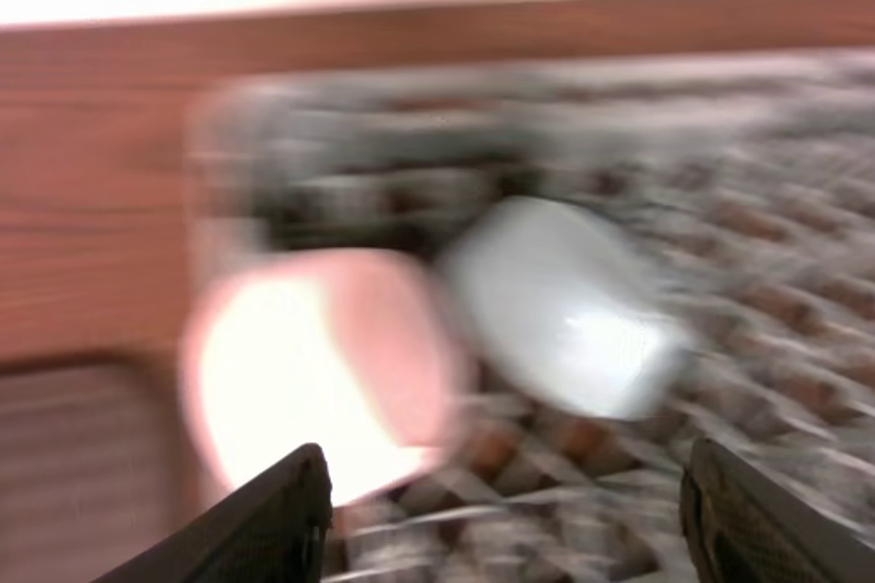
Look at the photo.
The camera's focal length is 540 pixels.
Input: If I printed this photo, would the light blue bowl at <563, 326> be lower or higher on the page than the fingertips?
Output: higher
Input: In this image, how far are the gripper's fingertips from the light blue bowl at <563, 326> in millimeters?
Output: 141
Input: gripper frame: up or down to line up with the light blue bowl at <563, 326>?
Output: down
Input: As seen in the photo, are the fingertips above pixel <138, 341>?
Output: no
